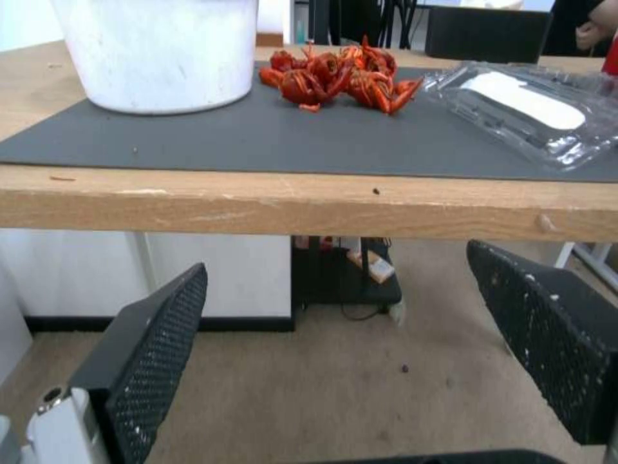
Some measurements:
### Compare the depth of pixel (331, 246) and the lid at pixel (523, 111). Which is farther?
That's pixel (331, 246).

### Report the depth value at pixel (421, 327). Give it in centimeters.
118.6 centimeters.

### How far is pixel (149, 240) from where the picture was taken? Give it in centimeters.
Around 100.9 centimeters.

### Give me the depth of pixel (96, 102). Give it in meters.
The depth is 0.313 meters.

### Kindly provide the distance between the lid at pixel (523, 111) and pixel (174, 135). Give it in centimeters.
31.6 centimeters or so.

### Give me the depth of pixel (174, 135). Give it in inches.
I'd estimate 10.8 inches.

